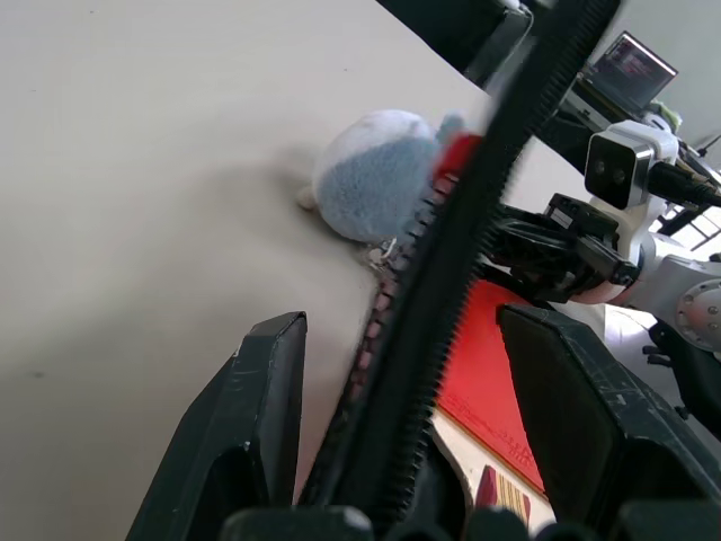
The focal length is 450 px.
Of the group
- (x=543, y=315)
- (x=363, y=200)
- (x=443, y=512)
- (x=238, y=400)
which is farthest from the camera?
(x=363, y=200)

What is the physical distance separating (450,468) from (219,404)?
15.9cm

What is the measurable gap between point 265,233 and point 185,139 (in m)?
0.069

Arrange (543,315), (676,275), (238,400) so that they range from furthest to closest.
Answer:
(676,275) → (543,315) → (238,400)

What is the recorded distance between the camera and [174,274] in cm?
18.6

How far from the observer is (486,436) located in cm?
22.0

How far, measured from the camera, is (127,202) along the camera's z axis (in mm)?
194

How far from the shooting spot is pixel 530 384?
89 millimetres

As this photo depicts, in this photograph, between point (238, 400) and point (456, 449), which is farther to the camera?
point (456, 449)

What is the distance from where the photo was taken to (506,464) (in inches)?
8.44

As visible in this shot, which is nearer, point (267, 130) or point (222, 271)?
point (222, 271)

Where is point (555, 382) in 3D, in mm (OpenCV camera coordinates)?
(34, 19, 77)

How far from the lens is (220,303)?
19.0cm

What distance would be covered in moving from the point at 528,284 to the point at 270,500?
0.268m

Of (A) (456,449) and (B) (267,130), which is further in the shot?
(B) (267,130)

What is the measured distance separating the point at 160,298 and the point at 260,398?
0.127 metres

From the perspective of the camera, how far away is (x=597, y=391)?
6.6 cm

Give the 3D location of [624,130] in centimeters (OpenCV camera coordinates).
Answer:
(15.6, -8.4, 25.8)

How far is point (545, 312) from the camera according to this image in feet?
0.302

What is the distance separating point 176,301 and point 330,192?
98 mm

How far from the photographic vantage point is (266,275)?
0.705 ft

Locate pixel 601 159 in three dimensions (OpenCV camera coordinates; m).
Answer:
(0.145, -0.069, 0.265)

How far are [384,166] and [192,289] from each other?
11.2cm
